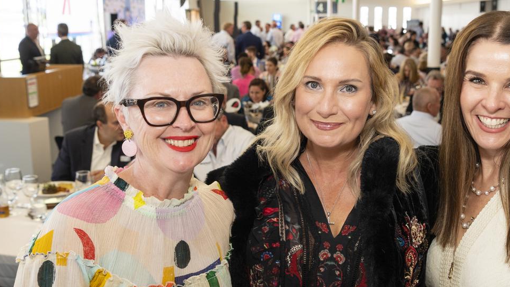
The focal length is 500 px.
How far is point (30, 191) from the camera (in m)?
3.436
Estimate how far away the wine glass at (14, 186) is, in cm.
346.5
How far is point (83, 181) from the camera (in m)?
3.443
